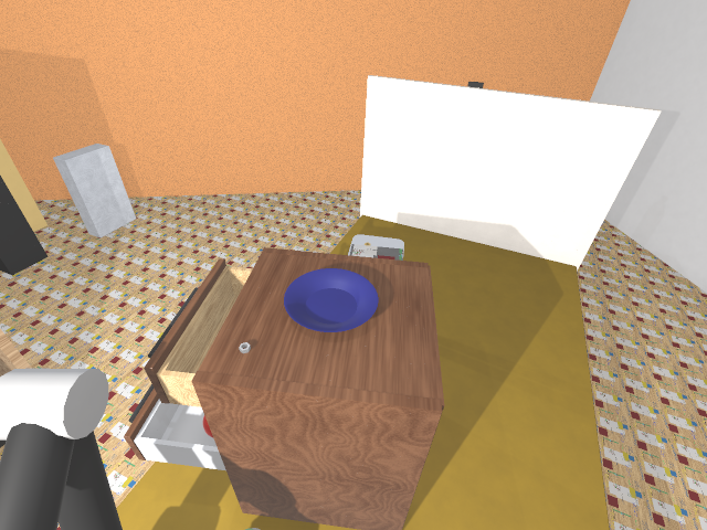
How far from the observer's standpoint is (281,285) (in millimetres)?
602

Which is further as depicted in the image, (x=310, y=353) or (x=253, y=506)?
(x=253, y=506)

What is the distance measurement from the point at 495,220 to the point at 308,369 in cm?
120.1

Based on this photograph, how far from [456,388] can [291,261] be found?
594mm

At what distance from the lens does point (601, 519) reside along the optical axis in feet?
2.387

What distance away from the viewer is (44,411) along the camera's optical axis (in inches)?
15.15

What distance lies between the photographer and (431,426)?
0.454m

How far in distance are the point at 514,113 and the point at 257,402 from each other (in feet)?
3.992

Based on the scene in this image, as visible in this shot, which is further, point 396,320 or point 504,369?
point 504,369

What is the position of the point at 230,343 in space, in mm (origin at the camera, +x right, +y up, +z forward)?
(-171, -109, 500)

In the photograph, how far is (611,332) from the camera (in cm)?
224.7

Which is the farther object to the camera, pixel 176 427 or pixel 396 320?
pixel 176 427

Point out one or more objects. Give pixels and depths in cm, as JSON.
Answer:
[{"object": "plate", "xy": [330, 300], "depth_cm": 57.1}]

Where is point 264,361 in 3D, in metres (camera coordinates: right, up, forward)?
(-0.118, -0.128, 0.478)

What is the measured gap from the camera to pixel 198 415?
0.740 metres

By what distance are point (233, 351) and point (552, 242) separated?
1.326 meters

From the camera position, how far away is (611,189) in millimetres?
1227

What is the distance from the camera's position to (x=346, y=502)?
0.628 m
